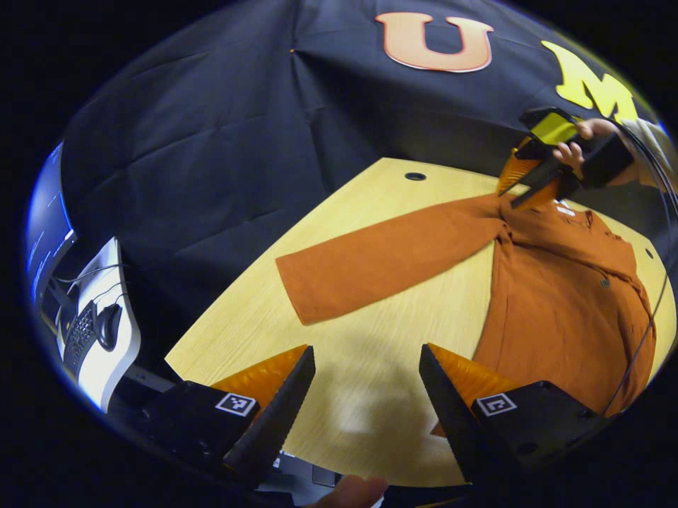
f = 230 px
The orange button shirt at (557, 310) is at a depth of 0.17 meters.
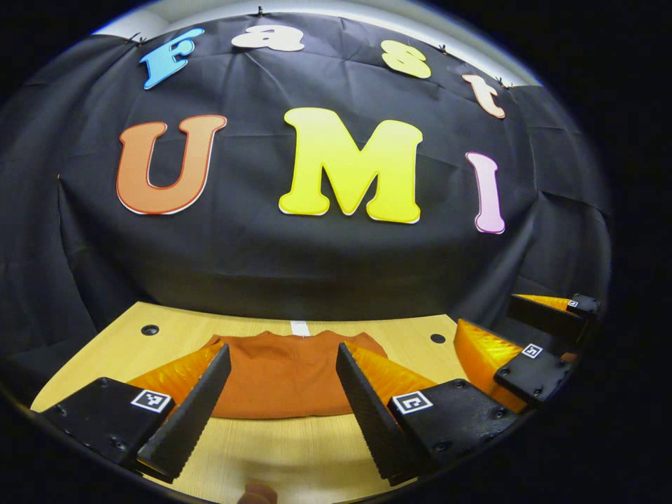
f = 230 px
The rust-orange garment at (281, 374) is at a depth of 0.41 meters.
